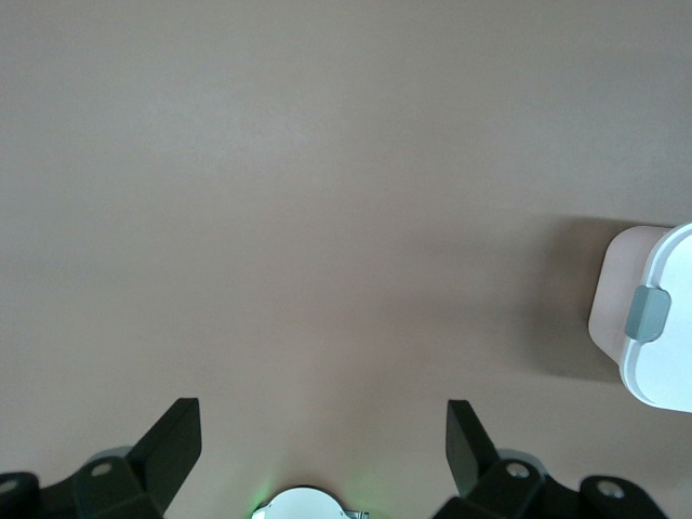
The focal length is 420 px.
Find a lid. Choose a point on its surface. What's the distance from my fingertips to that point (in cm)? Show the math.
Where the fingertips would meet: at (323, 422), depth ≈ 16.4 cm
Lid: at (656, 356), depth ≈ 49.8 cm
Forward = object depth - fingertip depth = 49.8 - 16.4 = 33.4 cm
Right of the fingertips ≈ 37.9 cm
Down from the fingertips ≈ 4.8 cm
Straight-line distance = √(forward² + right² + down²) = √(33.4² + 37.9² + 4.8²) = 50.7 cm
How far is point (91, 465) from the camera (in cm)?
10.6
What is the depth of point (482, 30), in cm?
57.7
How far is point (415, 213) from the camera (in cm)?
63.0
